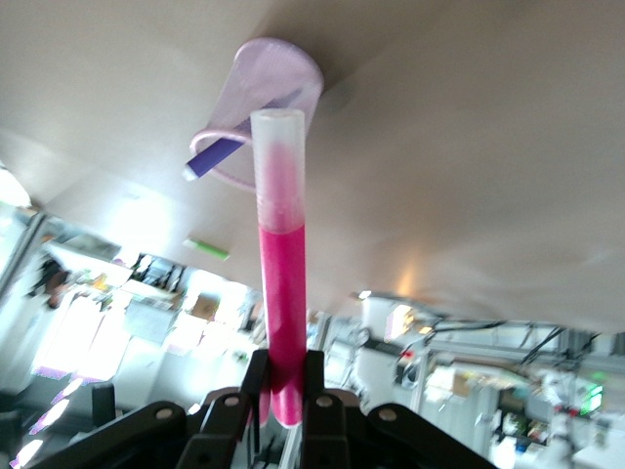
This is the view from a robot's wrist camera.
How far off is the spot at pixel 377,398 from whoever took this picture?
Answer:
Around 94.3 centimeters
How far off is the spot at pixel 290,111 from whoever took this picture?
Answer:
Around 11.0 centimeters
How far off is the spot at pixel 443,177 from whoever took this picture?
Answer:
Around 40.5 centimeters
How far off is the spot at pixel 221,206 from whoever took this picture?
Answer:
Around 68.1 centimeters
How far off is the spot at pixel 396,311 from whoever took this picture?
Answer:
Around 96.4 centimeters
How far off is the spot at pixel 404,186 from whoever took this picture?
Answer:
Around 44.4 centimeters
